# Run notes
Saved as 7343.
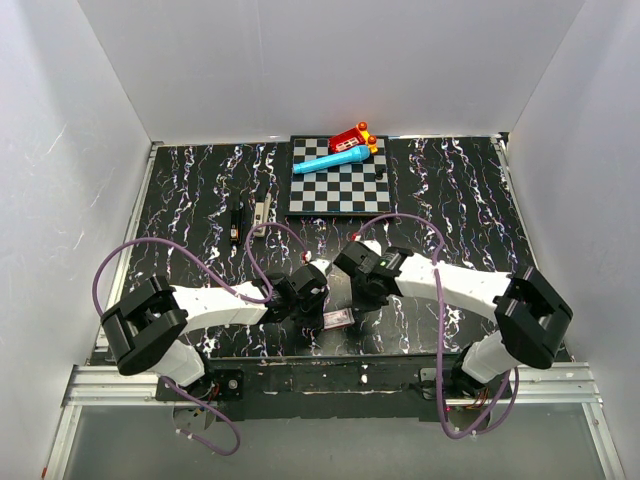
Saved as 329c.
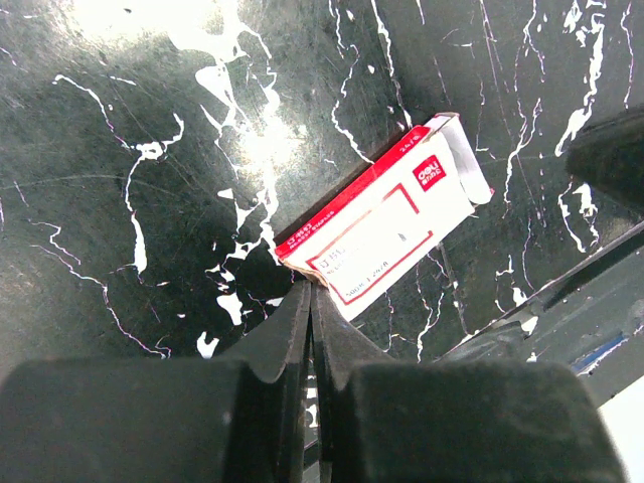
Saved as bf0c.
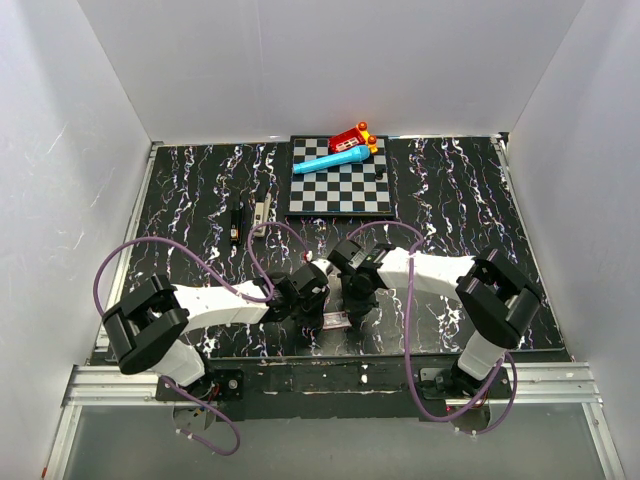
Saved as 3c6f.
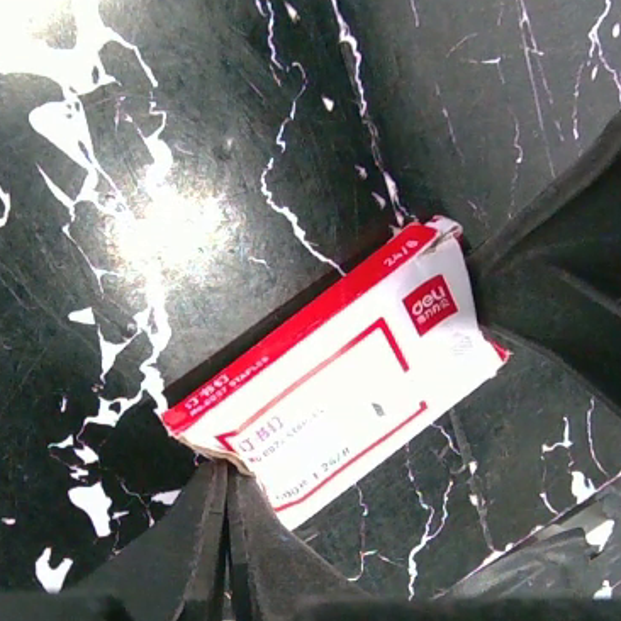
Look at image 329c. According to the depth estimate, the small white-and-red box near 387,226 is 138 millimeters from the camera.
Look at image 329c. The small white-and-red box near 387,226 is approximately 38 millimeters in width.
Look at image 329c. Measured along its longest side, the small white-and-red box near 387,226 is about 70 millimeters.
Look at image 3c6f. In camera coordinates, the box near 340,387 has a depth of 137 millimeters.
